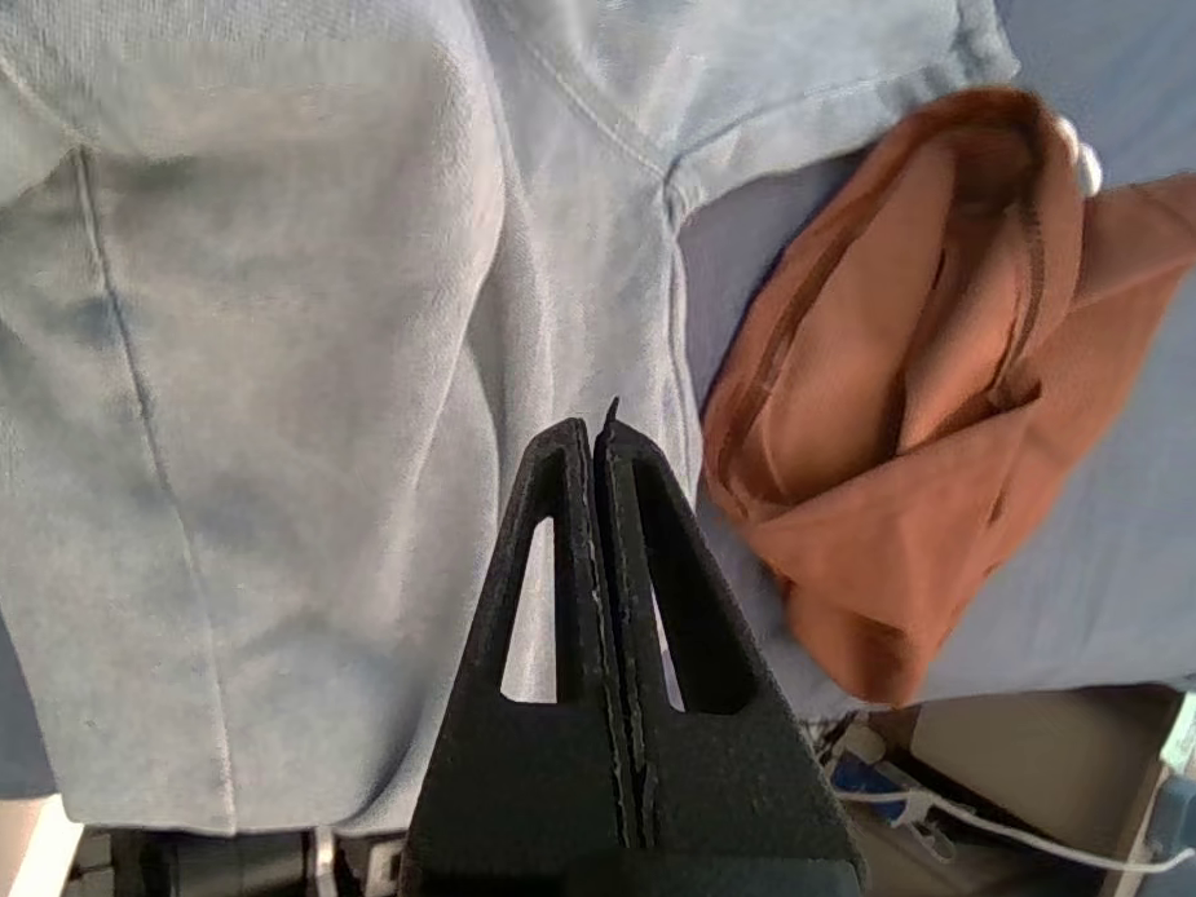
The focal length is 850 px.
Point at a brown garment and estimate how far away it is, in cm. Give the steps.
Pixel: (925, 379)
Edge pixels: (776, 572), (1073, 168)
Apparent size = √((1073 - 776)² + (572 - 168)²) = 501 px
Actual size ≈ 20.4 cm
Depth = focal length · actual size / apparent size = 850 · 20.4 / 501 = 34.6 cm
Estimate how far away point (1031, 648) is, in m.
0.630
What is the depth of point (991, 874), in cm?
129.3
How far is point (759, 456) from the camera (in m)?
0.370
